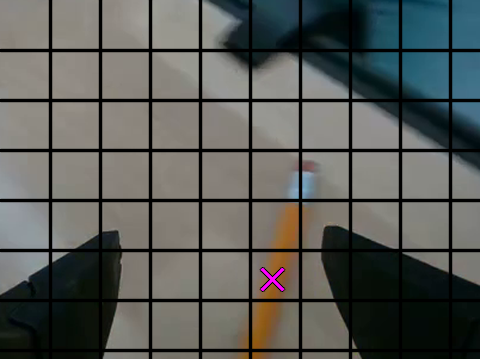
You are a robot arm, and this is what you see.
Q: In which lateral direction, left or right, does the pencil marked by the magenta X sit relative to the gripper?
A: right
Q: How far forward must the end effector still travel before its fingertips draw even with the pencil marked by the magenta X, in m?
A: 0.023
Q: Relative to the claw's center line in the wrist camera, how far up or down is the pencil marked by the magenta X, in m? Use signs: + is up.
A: -0.029
